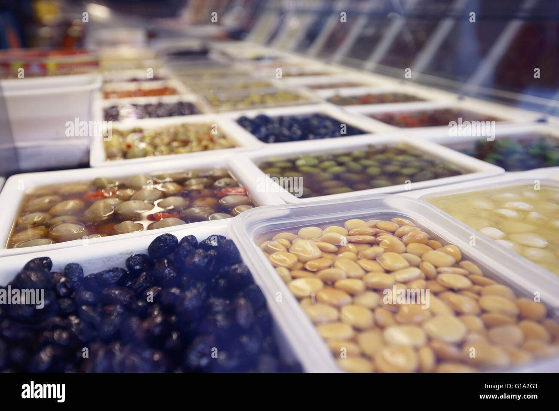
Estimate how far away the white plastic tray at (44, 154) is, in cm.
41.9
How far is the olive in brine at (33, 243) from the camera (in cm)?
22.7
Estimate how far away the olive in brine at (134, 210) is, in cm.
26.9
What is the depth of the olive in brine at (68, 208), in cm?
27.3
